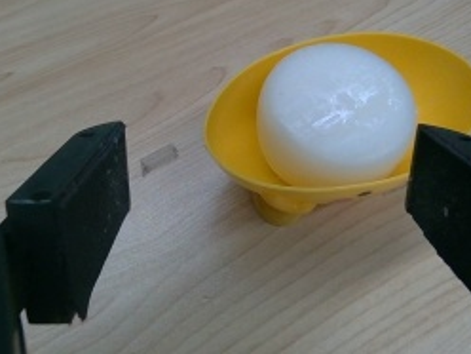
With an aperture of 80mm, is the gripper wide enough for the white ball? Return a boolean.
True
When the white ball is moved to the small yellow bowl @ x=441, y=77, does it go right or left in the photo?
Right.
